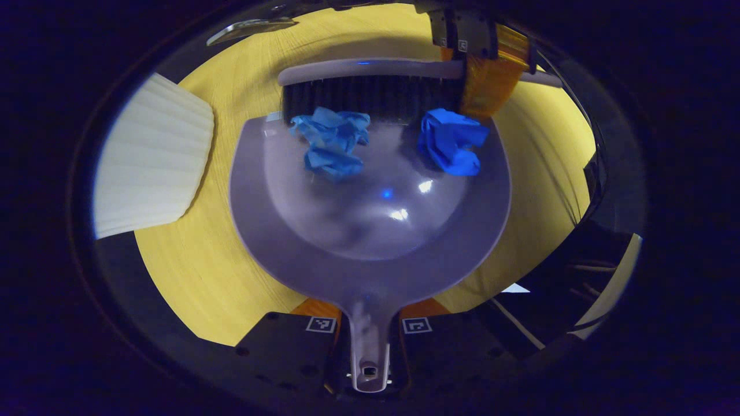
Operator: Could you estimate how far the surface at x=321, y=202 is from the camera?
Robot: That's 13.3 cm.
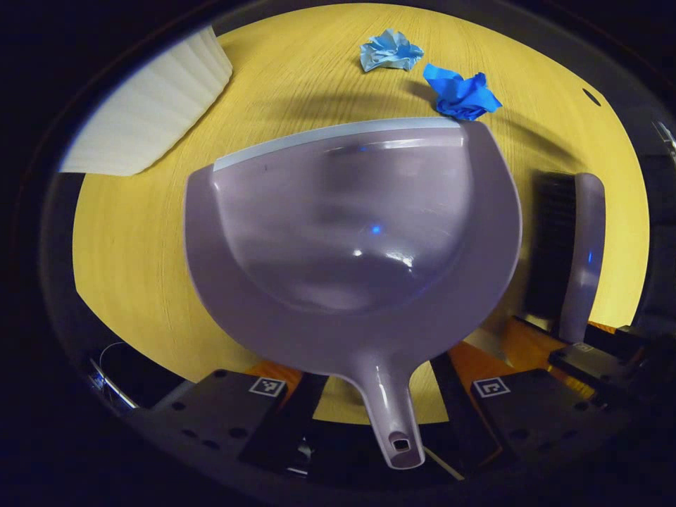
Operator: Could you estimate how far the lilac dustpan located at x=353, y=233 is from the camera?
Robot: That's 13.0 cm.
